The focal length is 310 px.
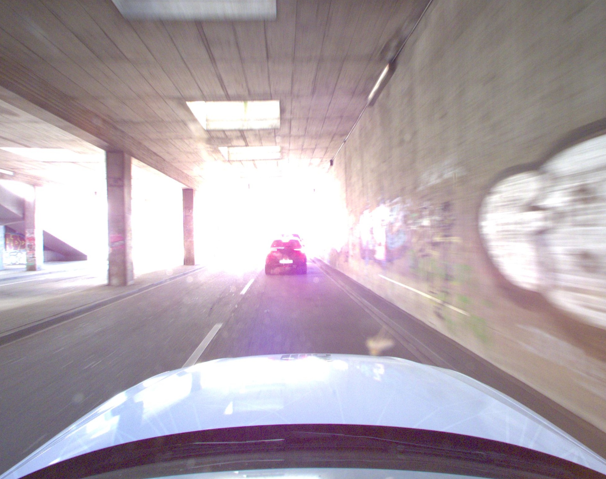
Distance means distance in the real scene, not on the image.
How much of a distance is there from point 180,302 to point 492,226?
21.7 ft

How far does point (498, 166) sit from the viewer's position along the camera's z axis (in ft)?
10.7

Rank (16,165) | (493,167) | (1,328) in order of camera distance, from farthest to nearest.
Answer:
(16,165), (1,328), (493,167)

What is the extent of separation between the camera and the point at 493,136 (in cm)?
331

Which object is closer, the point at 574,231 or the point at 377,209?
the point at 574,231

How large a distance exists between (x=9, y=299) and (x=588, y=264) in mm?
11758

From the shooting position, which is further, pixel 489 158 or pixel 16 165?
pixel 16 165

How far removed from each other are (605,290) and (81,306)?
8.26m

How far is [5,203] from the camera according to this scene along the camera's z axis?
591 inches

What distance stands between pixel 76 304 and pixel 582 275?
8444mm

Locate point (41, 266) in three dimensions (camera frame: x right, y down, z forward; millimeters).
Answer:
(-13893, 1446, 16321)

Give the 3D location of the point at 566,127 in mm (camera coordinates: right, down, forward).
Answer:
(2102, -880, 2456)

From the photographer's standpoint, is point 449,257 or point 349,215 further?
point 349,215

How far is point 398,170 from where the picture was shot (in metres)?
6.07

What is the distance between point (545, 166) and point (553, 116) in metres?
0.40

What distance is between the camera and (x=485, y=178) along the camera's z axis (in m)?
3.47

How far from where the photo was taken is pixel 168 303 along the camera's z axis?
23.9ft

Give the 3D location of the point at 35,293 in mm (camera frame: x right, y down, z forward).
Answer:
(-8020, 1595, 9220)

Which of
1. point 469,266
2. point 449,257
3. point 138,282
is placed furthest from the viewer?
point 138,282

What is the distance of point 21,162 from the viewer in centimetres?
1283

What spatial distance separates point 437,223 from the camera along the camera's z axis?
181 inches

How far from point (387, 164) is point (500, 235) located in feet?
12.4

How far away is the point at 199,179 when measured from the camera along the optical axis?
16998 mm
